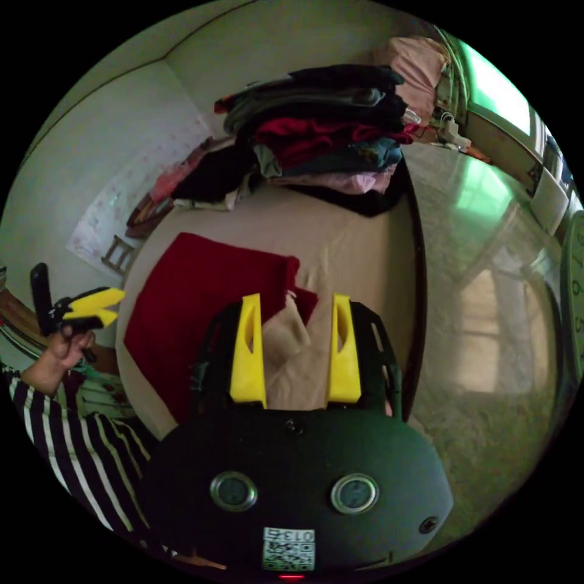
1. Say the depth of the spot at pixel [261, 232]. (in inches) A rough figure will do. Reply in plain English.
The spot at pixel [261, 232] sits 15 inches from the camera.
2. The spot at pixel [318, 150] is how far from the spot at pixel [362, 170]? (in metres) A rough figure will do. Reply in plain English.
The distance of the spot at pixel [362, 170] from the spot at pixel [318, 150] is about 0.11 metres.
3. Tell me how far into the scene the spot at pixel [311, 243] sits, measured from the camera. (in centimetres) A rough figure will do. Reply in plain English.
Looking through the camera, the spot at pixel [311, 243] is about 33 centimetres away.
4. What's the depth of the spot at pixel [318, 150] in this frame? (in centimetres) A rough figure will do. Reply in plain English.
The camera sees the spot at pixel [318, 150] at a depth of 25 centimetres.
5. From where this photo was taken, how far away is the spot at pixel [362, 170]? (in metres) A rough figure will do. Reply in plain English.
The range from the camera to the spot at pixel [362, 170] is 0.30 metres.
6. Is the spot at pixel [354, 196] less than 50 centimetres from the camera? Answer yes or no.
yes
